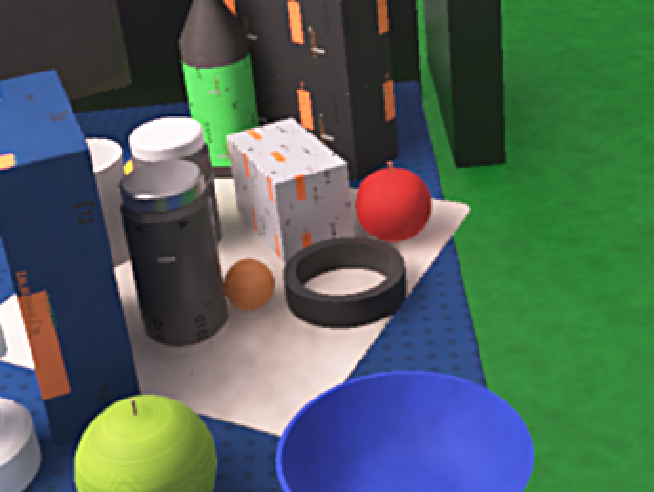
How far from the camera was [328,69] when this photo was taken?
968 mm

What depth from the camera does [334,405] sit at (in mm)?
669

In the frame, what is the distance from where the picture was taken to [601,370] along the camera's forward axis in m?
2.113

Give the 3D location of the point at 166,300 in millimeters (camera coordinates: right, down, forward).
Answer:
(-117, 39, 772)

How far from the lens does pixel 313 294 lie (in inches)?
31.51

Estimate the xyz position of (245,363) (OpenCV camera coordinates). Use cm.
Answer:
(-6.0, 8.4, 77.4)

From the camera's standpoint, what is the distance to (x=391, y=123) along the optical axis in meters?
1.026

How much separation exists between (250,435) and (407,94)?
58.4cm

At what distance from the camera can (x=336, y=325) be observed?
79.9cm

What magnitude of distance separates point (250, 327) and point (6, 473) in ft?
0.728

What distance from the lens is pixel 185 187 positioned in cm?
74.1

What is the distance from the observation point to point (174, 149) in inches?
33.65

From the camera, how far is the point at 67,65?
3.380ft

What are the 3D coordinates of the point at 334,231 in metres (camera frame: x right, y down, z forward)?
(0.006, -0.012, 0.896)
